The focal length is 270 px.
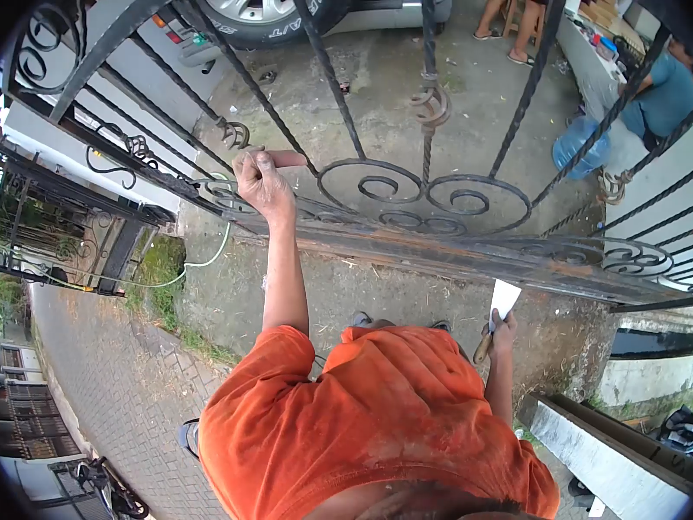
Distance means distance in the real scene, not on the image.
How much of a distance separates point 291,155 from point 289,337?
258 mm

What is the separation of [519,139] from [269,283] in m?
1.56

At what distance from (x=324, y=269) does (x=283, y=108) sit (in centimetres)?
116.9

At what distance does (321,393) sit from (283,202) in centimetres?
24.8

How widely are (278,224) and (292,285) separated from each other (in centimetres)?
10.1

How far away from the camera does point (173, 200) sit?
6.127ft

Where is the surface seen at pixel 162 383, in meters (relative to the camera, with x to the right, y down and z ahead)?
(-1.735, 1.149, 1.836)

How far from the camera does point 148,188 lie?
211.9 centimetres

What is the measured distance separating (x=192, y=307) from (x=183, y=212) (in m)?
0.78

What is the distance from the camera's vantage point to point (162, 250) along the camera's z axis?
7.037 ft

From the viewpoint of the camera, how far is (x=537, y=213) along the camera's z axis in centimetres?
114.7

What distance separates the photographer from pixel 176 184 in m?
0.71

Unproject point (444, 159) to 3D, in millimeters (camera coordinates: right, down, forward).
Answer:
(528, -549, 1299)

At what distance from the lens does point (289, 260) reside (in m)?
0.40

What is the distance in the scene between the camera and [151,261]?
2.21 meters

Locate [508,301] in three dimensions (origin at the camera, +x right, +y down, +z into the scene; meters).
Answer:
(0.383, 0.100, 0.540)

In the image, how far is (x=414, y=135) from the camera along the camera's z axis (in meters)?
1.35

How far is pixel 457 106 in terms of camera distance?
1.29 meters
